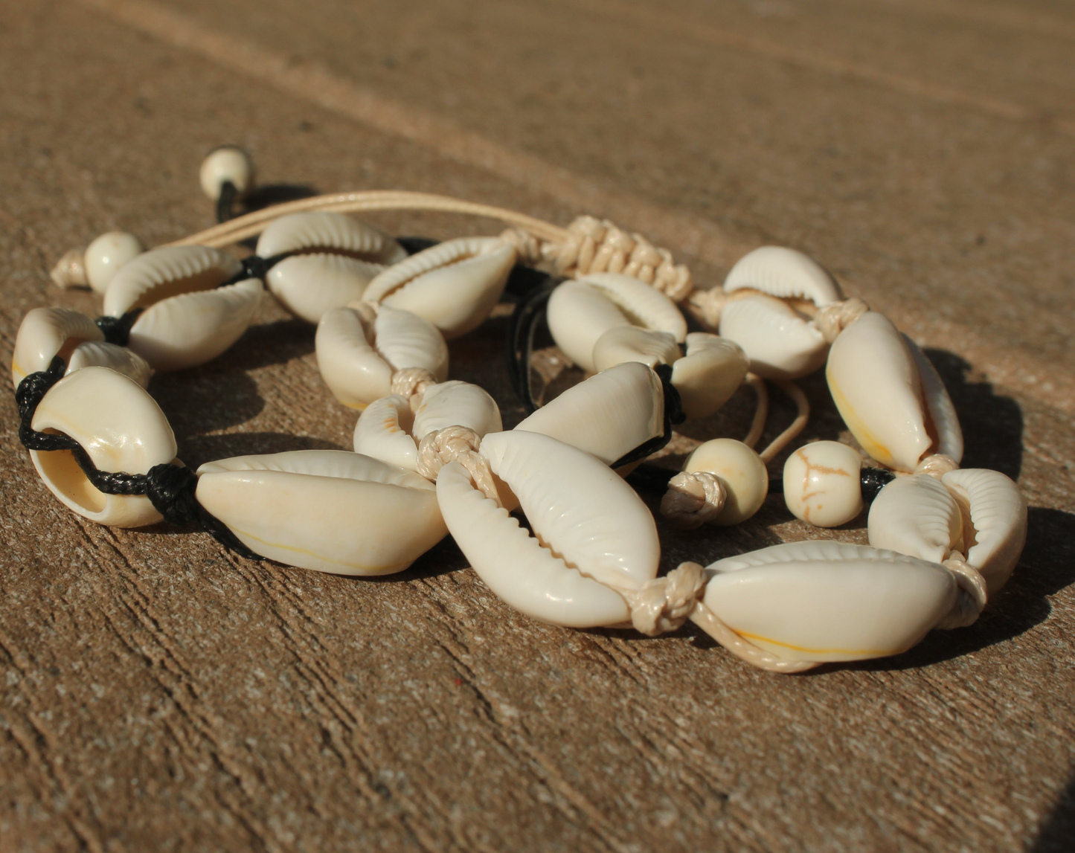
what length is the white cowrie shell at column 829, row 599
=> 0.018 m
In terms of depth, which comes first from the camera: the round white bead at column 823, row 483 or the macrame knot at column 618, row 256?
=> the round white bead
